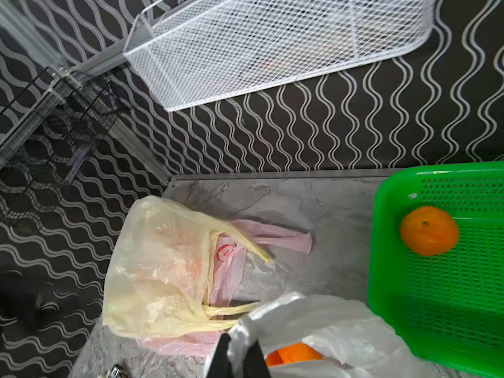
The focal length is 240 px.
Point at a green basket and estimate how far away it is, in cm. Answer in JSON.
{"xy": [456, 300], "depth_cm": 36.4}
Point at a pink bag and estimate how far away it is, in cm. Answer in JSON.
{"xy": [196, 343], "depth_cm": 49.2}
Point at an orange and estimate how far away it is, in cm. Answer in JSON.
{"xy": [430, 233], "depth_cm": 38.1}
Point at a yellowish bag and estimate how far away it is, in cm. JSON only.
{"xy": [158, 281], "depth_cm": 58.6}
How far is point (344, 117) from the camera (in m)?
0.498
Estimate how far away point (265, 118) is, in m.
0.569
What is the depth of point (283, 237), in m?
0.554
